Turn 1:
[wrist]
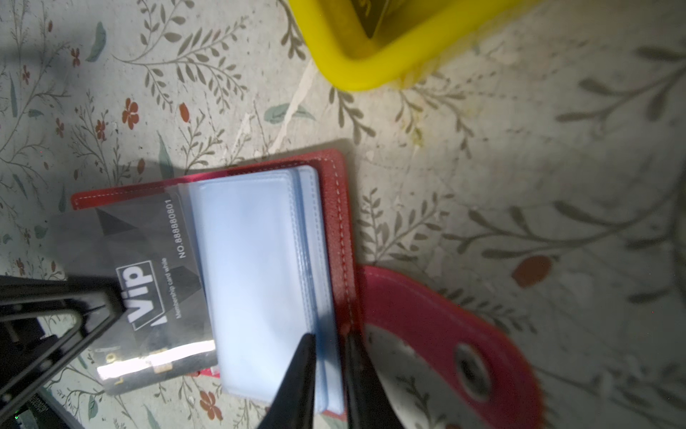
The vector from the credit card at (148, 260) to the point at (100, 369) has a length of 54 mm.
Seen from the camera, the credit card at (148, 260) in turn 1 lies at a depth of 107 mm.
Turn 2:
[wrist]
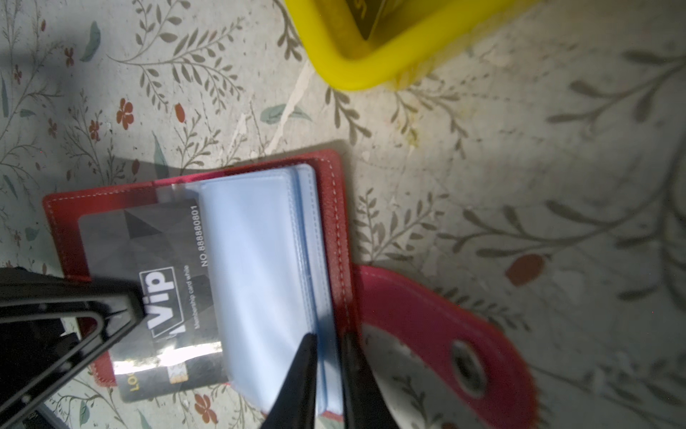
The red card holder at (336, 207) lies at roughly 90 mm from the camera.
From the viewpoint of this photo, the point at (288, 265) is 92 mm away.
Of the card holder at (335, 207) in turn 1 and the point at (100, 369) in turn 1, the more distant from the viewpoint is the point at (100, 369) in turn 1.
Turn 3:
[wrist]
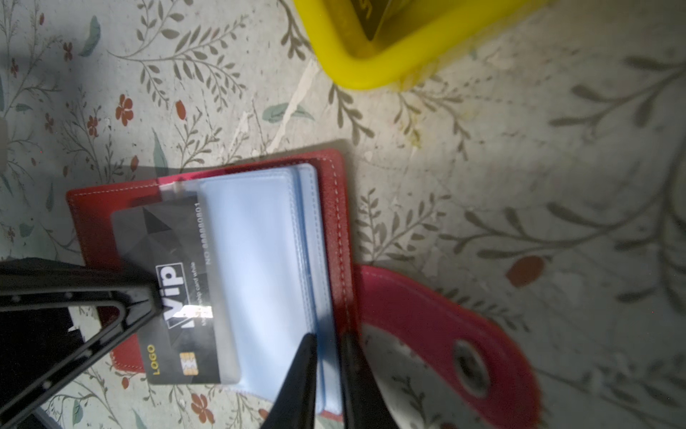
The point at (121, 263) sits 112 mm from the camera.
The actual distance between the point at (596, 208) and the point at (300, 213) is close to 87 mm.
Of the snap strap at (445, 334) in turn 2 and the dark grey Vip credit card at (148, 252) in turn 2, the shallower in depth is the snap strap.
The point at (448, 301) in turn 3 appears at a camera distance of 82 mm.
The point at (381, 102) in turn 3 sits 84 mm from the camera.
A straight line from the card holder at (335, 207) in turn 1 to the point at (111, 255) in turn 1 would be 102 mm long.
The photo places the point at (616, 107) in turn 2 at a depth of 61 mm.
